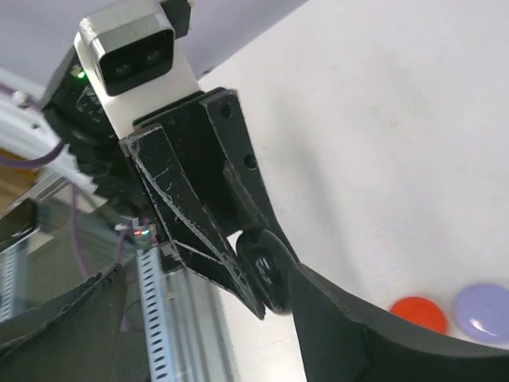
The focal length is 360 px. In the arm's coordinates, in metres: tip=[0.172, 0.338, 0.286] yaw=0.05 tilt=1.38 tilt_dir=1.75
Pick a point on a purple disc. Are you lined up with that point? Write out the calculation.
Purple disc: at (483, 313)
Going straight down, the gripper lands at: (262, 297)
Error right in the image ≈ 0.105 m
Error up in the image ≈ 0.018 m, after correcting for the viewing angle (in raw pixels, the point is below the landing spot)
Image right, in the arm's axes = (cos(yaw), sin(yaw)) = (cos(0.05), sin(0.05)) = (0.999, 0.050)
Image up, in the arm's axes = (-sin(yaw), cos(yaw)) = (-0.050, 0.999)
Move = error right × image right + error up × image up = 0.105 × (0.999, 0.050) + 0.018 × (-0.050, 0.999) = (0.104, 0.023) m
Target = tip + move = (0.172, 0.338) + (0.104, 0.023) = (0.276, 0.361) m
Distance to move = √(0.104² + 0.023²) = 0.107 m
Lined up (within 0.02 m)? 0.107 ≥ 0.02, so no
